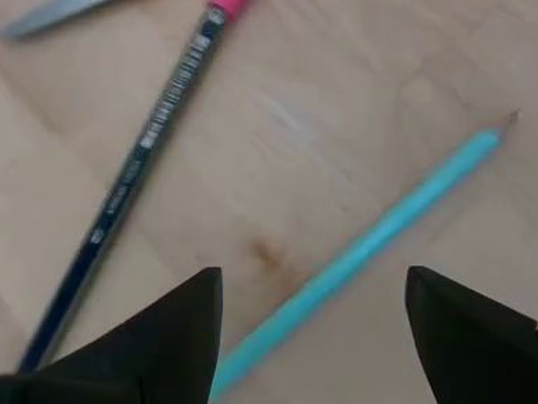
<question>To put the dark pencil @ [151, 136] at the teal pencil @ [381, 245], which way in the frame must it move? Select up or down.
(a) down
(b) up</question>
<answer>a</answer>
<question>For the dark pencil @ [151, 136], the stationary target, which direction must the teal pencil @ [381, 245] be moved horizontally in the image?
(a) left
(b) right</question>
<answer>a</answer>
